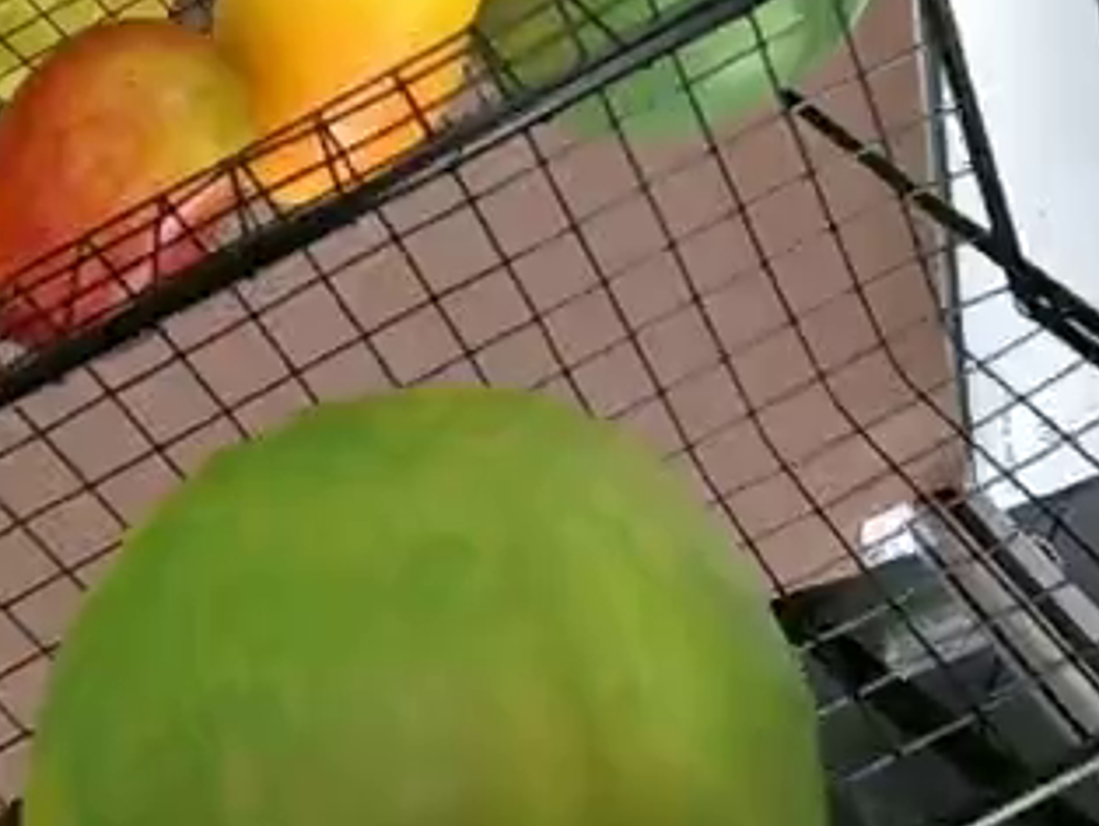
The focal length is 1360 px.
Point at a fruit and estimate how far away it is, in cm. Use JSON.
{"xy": [425, 789], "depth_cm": 10.6}
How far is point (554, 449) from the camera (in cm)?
12.9
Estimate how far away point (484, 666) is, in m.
0.110
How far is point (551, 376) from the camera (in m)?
0.645
